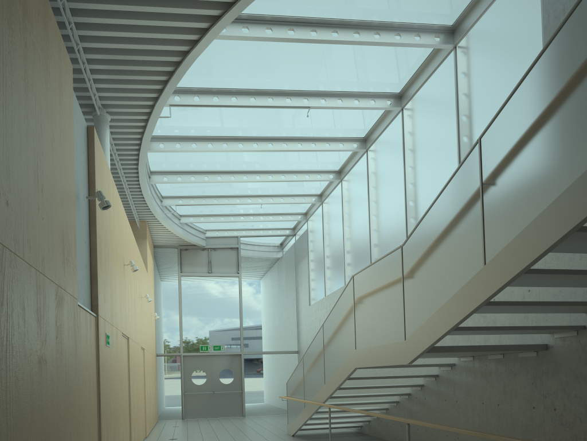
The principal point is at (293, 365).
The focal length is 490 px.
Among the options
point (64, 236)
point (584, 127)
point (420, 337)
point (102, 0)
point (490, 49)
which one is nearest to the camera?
point (584, 127)

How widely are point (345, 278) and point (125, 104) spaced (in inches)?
244

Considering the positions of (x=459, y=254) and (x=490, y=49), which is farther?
(x=490, y=49)

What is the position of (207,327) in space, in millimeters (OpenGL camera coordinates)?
(-2856, 1287, -16121)

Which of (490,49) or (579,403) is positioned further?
(490,49)

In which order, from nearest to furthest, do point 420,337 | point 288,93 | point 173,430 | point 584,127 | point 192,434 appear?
point 584,127 < point 420,337 < point 288,93 < point 192,434 < point 173,430

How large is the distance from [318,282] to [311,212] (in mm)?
2226

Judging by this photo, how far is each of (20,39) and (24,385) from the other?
205 centimetres

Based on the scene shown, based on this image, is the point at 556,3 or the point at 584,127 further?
the point at 556,3

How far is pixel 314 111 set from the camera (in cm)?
877

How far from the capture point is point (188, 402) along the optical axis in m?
16.0

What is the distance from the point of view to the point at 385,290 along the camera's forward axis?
555cm

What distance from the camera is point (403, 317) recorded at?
510 cm

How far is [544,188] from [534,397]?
2980 mm

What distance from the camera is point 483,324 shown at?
6325mm

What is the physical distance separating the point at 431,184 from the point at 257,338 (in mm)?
9668

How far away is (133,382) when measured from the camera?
28.5 feet

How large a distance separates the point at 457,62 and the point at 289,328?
34.8 ft

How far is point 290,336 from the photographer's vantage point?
1673cm

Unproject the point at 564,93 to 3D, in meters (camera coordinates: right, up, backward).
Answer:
(1.62, 1.63, -2.91)

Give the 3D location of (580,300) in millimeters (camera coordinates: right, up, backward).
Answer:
(2812, 644, -4764)

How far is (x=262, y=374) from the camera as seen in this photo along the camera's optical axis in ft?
54.1

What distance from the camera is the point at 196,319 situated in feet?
52.7
